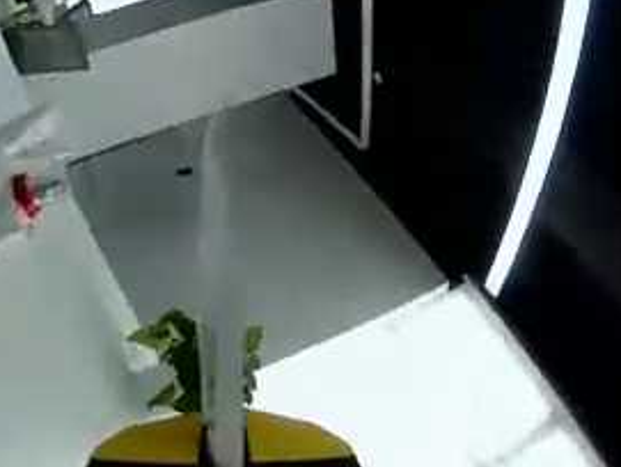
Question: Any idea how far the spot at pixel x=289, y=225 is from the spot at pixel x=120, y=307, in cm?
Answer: roughly 202.2 cm

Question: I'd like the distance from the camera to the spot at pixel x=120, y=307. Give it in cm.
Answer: roughly 142.5 cm

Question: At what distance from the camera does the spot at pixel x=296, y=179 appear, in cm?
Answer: roughly 369.2 cm

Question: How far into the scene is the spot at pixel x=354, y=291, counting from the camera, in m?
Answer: roughly 3.042 m

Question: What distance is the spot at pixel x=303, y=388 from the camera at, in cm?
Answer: roughly 260.5 cm

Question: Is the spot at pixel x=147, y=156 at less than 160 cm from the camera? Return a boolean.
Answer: false

